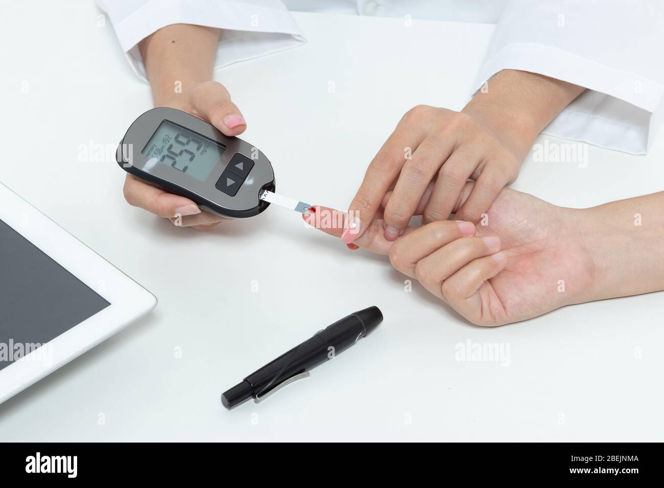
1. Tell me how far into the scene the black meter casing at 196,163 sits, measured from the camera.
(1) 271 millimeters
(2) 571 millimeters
2
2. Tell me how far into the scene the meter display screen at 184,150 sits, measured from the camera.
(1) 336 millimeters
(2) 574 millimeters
2
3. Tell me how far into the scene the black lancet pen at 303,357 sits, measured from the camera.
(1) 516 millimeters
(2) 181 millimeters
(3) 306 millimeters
1
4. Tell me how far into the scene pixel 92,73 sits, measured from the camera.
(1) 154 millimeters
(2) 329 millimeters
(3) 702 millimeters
3
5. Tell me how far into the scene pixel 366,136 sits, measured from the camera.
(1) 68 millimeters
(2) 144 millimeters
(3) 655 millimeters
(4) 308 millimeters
3
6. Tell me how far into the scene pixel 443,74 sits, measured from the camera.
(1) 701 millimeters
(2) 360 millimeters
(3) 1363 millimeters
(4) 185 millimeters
1
